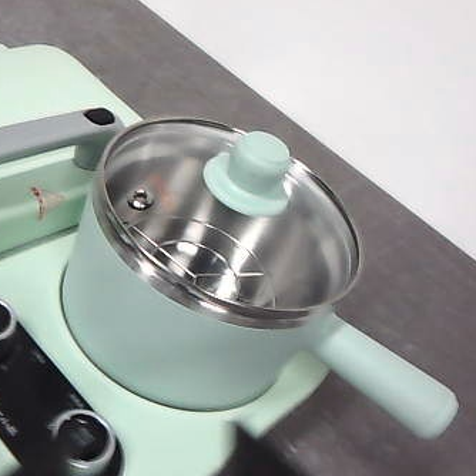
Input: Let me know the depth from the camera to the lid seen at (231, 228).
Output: Roughly 37.8 centimetres.
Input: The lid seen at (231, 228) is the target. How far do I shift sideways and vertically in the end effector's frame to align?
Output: It's 4.8 centimetres to the right and 3.0 centimetres down.
